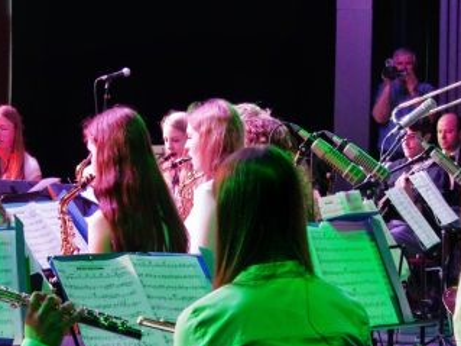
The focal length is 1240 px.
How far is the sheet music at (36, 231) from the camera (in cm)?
435.5
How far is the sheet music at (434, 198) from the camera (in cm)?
586.3
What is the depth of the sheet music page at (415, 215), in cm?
511.7
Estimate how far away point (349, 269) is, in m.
3.56
